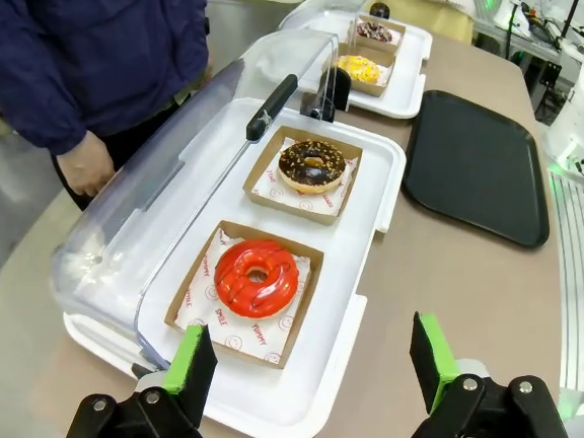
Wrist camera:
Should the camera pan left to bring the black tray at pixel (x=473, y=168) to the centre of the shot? no
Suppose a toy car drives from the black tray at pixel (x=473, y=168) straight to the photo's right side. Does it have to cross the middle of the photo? no
